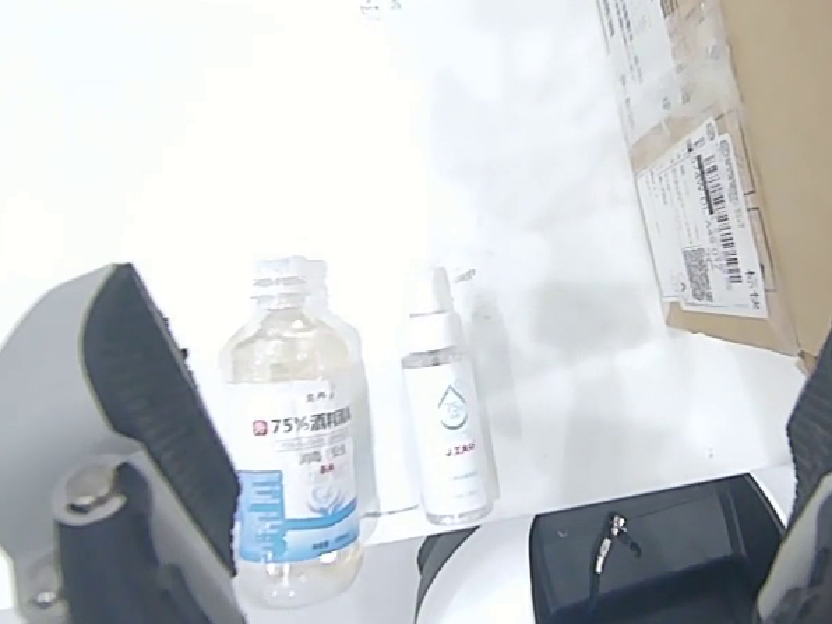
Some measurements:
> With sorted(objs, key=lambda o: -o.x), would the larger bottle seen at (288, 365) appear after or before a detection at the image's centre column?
After
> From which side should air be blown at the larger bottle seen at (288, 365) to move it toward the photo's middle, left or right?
Left
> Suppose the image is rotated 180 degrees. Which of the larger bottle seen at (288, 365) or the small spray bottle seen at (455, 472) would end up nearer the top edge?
The small spray bottle
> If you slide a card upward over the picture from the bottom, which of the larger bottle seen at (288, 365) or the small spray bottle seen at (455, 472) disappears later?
The larger bottle
